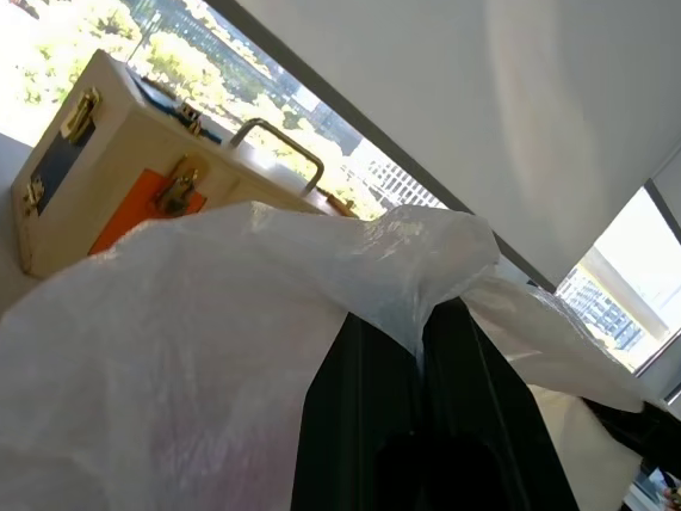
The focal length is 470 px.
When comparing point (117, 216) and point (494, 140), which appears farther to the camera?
point (494, 140)

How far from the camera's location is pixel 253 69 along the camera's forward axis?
0.796m

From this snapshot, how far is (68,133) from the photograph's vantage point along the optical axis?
357 mm

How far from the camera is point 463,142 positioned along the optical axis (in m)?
0.997

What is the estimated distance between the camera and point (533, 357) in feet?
0.375

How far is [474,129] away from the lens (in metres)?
0.991

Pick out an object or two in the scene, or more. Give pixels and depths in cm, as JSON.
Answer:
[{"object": "wooden box", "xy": [104, 183], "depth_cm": 31.8}]

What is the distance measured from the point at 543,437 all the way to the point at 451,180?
1.024 meters

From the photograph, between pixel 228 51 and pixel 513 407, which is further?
pixel 228 51

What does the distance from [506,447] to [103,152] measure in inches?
12.61

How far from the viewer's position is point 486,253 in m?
0.095

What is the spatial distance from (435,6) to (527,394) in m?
0.874

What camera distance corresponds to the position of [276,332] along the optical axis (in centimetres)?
10.4

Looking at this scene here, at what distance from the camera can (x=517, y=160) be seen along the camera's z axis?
43.18 inches

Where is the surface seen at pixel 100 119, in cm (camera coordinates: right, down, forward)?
(-16.8, -9.5, 33.2)

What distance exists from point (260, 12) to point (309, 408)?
751 millimetres

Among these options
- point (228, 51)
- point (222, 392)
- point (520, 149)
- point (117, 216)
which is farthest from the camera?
point (520, 149)

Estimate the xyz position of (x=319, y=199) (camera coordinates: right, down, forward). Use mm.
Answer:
(-21, -54, 461)
